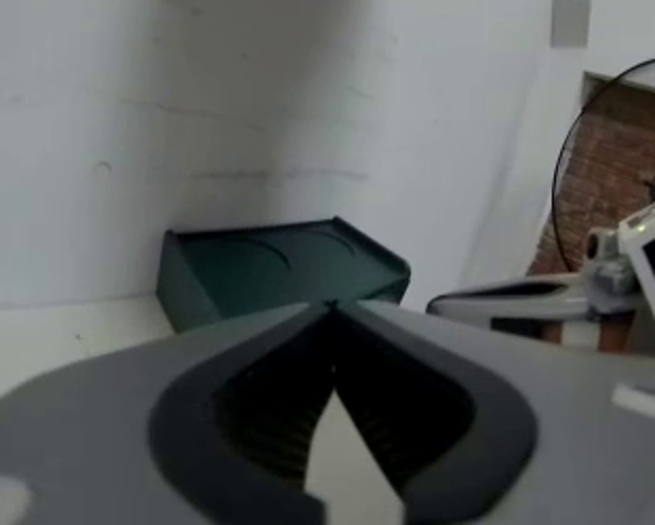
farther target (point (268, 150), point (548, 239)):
point (548, 239)
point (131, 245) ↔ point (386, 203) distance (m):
0.398
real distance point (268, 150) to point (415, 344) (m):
0.281
